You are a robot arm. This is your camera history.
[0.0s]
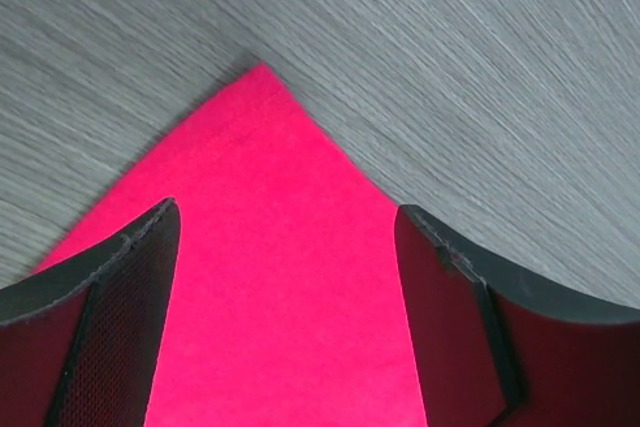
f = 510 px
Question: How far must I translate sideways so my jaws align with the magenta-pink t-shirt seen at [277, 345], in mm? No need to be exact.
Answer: Left: 9mm

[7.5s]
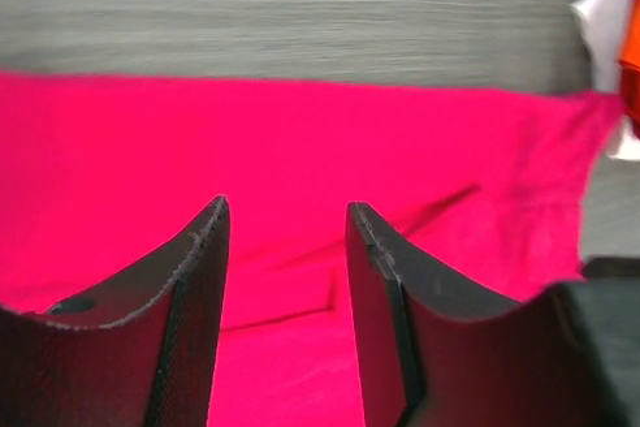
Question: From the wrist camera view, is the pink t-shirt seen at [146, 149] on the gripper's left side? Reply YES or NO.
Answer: YES

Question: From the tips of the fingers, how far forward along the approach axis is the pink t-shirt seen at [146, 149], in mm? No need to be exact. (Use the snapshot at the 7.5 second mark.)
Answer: 76mm

